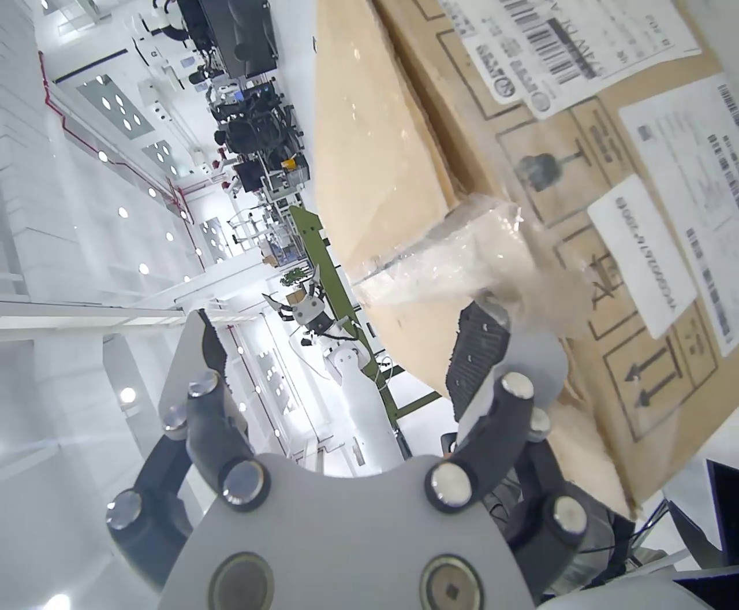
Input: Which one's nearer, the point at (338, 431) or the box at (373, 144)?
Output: The nearer one is the box at (373, 144).
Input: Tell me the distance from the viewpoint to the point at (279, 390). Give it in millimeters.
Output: The point at (279, 390) sits about 6996 mm away.
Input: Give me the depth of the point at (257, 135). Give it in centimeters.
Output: It's roughly 342 cm from the lens.
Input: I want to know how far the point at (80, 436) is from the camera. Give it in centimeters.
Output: 346 cm from the camera.
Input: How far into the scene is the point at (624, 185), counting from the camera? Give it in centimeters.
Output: Approximately 8 cm.
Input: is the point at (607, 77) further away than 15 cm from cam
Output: No.
